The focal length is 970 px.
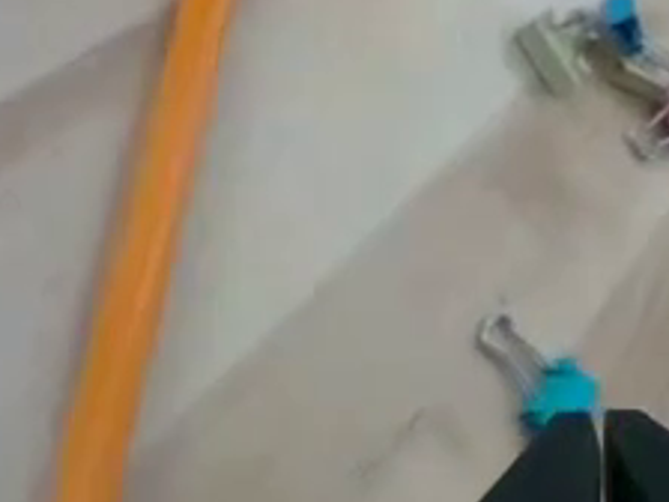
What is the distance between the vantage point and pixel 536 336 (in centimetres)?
17.7

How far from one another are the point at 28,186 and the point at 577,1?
0.437ft

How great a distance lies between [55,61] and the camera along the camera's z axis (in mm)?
140

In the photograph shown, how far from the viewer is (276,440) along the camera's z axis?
0.141 metres

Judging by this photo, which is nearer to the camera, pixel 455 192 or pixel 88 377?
pixel 88 377

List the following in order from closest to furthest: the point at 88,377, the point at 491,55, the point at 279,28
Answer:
1. the point at 88,377
2. the point at 279,28
3. the point at 491,55

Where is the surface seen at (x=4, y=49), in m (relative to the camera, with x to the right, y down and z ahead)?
(-0.042, -0.026, 0.137)

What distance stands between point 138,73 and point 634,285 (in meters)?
0.109

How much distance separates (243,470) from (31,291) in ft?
0.120

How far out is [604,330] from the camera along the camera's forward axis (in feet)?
0.617

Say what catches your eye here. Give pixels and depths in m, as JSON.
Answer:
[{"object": "orange pencil", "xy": [159, 186], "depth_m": 0.141}, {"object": "teal clip", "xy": [551, 372], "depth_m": 0.174}]

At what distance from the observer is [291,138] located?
158mm

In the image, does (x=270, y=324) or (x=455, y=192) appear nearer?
(x=270, y=324)

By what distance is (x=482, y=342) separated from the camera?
0.169m

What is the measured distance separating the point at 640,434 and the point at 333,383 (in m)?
0.064

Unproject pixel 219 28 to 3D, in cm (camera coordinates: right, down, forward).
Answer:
(-1.7, -3.4, 15.6)

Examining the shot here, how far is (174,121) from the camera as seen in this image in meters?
0.146

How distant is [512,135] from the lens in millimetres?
189
